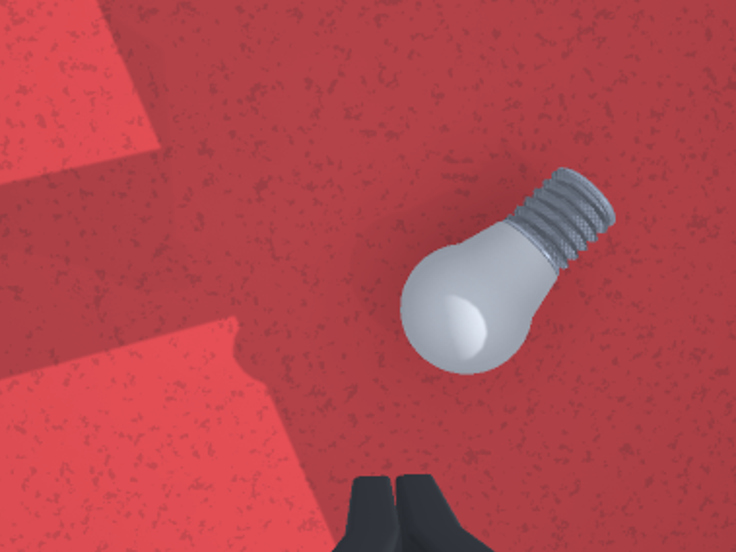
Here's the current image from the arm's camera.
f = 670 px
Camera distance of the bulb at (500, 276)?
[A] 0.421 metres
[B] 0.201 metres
[B]

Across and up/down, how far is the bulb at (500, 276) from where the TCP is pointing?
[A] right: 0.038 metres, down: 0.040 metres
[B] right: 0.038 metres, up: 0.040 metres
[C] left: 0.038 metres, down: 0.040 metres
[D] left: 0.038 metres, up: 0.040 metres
[B]

